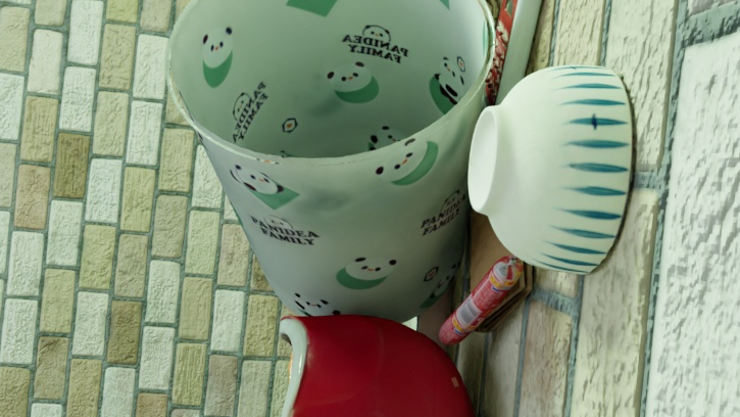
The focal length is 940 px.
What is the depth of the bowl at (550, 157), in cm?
51.8
